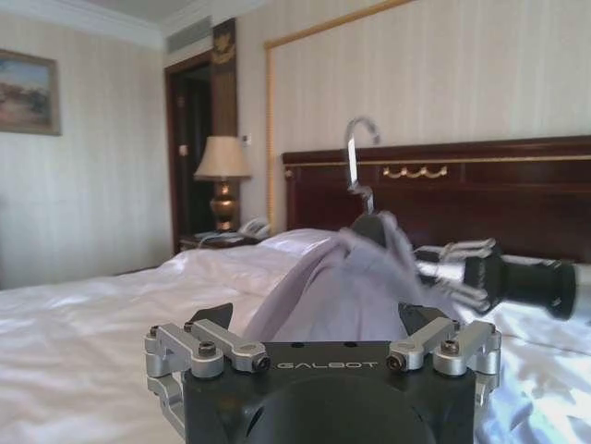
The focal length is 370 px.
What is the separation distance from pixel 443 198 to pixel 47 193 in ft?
10.33

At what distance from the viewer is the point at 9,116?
284.9 centimetres

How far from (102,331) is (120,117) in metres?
3.00

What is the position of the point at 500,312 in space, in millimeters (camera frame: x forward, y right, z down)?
(1009, 569, 238)

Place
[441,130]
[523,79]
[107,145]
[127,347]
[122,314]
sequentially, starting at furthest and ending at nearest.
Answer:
1. [107,145]
2. [441,130]
3. [523,79]
4. [122,314]
5. [127,347]

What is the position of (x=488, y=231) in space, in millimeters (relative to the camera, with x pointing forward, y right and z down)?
(1769, 932, 24)

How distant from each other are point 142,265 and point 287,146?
2139 mm

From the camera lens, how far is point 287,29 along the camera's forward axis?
253.8cm

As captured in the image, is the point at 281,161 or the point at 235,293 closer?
the point at 235,293

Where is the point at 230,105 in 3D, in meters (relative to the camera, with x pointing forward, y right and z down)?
(3.029, -0.557, -1.006)

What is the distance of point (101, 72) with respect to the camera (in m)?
3.31

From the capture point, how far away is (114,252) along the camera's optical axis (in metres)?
3.54

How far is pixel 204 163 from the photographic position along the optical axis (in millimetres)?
2759

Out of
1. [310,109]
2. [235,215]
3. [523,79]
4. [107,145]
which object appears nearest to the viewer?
[523,79]

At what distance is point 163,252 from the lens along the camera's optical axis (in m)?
3.94

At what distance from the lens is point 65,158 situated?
124.84 inches

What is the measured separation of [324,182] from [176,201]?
205.7 centimetres

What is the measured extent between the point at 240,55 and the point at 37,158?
190.3cm

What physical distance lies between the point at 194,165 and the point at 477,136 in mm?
2898

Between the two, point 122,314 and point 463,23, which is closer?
point 122,314

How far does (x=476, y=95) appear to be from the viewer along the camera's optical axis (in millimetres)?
1787

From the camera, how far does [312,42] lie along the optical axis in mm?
2411

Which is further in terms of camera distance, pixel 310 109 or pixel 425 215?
pixel 310 109
